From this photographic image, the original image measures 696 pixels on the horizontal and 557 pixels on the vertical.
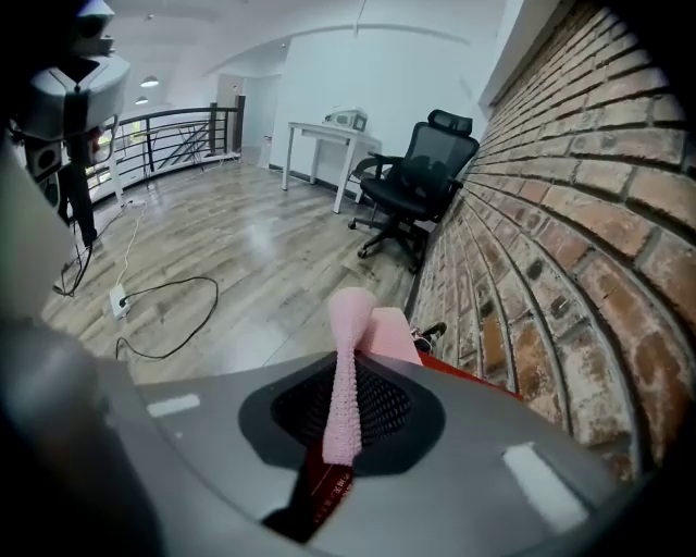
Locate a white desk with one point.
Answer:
[321,137]

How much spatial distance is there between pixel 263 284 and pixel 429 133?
1595 mm

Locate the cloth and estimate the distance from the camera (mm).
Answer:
(348, 374), 89 mm

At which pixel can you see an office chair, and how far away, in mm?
[419,174], 1145 mm

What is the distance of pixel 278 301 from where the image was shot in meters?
0.73

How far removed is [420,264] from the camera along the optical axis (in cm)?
121.8

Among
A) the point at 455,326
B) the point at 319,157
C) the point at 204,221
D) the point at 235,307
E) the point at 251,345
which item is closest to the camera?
the point at 455,326

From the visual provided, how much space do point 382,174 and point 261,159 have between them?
2502 mm

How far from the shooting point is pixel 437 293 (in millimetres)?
581

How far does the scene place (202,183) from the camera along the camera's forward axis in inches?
61.31

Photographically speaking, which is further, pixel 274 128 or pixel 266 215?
pixel 274 128

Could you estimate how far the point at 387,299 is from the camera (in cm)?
91.7

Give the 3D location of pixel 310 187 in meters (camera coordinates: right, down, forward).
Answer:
(-0.477, -1.136, 2.040)

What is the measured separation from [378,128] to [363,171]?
0.66 m

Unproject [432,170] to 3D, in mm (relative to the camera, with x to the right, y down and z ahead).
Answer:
(668, -792, 1071)

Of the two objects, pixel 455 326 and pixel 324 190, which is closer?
pixel 455 326

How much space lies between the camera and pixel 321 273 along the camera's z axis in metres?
0.94

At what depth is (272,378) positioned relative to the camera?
66mm

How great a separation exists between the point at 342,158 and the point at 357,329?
2245mm

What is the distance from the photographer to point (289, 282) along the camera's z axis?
0.83 metres
